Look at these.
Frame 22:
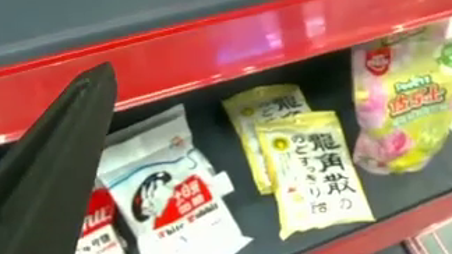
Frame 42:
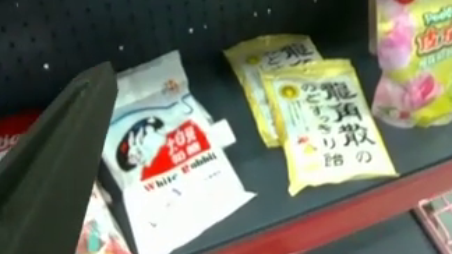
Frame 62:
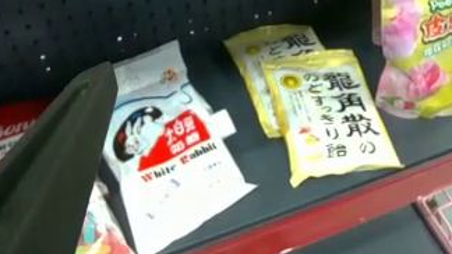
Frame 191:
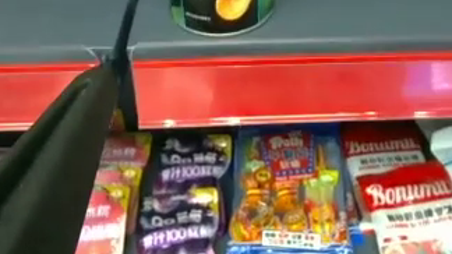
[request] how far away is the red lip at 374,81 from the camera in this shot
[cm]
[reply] 25.4 cm
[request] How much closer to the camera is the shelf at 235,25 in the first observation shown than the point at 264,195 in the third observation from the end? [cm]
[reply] 25.7 cm
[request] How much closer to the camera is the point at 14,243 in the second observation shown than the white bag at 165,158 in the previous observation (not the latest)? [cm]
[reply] 42.1 cm
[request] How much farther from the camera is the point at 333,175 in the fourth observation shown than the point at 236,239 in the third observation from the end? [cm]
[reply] 13.2 cm
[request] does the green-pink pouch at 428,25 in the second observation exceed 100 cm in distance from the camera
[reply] no
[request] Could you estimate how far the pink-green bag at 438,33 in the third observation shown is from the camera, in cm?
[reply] 49.2 cm
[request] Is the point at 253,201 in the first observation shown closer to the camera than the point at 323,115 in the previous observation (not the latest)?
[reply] no
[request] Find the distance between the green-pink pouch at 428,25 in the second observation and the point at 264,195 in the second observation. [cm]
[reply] 26.6 cm
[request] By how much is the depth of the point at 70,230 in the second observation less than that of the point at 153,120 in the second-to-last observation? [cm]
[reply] 41.9 cm
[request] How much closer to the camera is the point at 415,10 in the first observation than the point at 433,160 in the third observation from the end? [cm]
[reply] 24.9 cm
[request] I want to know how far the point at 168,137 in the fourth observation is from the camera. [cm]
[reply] 71.1 cm
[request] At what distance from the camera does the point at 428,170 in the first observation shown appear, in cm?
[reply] 66.9 cm
